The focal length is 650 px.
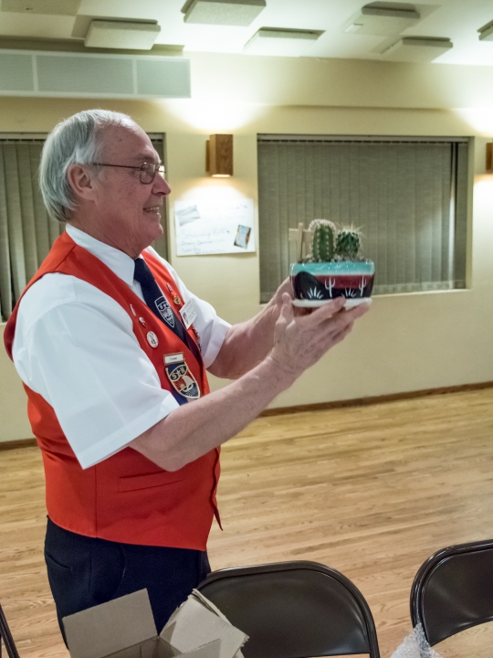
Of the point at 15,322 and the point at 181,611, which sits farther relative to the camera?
the point at 15,322

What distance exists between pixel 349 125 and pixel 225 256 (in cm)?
145

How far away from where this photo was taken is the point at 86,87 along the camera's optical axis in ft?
14.0

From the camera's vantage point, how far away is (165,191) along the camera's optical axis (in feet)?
4.35

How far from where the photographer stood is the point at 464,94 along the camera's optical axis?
5398 millimetres

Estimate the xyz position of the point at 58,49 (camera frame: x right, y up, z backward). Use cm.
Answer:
(-125, 186, -434)

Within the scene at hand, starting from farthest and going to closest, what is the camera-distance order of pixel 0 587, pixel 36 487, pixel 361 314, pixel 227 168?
1. pixel 227 168
2. pixel 36 487
3. pixel 0 587
4. pixel 361 314

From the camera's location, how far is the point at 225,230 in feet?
16.0

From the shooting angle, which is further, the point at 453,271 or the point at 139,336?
the point at 453,271

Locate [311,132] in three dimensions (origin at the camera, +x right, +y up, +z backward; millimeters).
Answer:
(504, 1513, -5023)

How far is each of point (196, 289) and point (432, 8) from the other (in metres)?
2.41

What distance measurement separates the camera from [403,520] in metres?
3.18

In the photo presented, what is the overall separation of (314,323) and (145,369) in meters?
0.30

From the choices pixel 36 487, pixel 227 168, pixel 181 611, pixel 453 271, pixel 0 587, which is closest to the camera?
pixel 181 611

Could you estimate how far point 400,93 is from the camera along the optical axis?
5203mm

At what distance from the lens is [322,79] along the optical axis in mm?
4973

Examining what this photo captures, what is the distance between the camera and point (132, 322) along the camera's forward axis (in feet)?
3.90

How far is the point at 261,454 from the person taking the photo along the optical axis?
4.22 meters

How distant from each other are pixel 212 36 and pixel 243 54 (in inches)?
19.3

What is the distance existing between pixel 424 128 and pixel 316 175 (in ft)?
3.35

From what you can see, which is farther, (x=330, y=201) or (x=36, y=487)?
(x=330, y=201)

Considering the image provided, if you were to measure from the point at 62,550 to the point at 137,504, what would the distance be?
0.19m

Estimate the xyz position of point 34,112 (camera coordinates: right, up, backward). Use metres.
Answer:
(-1.43, 1.45, -4.37)
